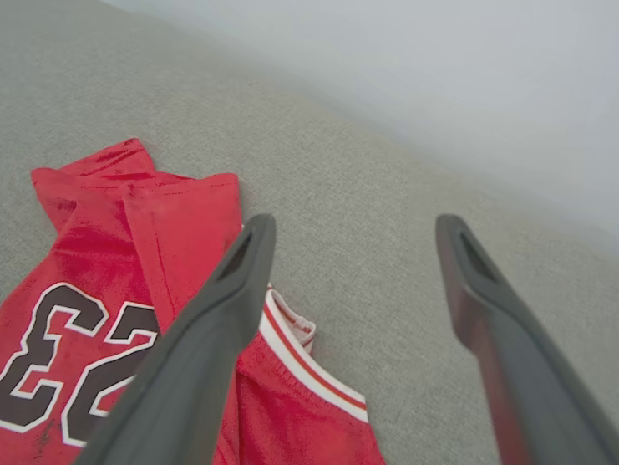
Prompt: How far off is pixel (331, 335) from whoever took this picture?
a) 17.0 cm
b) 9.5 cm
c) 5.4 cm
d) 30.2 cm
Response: d

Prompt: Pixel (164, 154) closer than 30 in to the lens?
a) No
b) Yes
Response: b

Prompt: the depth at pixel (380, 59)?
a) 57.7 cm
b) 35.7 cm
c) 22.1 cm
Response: a

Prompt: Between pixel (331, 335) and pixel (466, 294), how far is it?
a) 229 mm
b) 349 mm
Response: a

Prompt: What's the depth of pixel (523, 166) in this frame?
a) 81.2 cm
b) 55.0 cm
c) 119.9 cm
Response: b

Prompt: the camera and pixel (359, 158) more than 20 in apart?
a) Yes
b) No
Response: b

